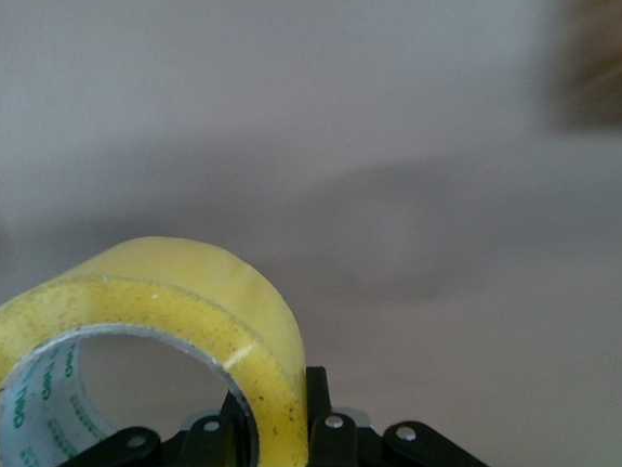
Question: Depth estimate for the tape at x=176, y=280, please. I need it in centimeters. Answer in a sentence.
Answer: The depth at the tape at x=176, y=280 is 12.2cm.

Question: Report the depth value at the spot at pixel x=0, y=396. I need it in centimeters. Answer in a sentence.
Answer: The spot at pixel x=0, y=396 is at a depth of 12.2cm.

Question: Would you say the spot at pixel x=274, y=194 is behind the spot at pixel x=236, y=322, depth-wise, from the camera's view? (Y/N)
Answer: Y

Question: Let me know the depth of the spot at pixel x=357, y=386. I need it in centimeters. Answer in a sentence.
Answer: Measured from the camera, the spot at pixel x=357, y=386 is 37.5cm away.

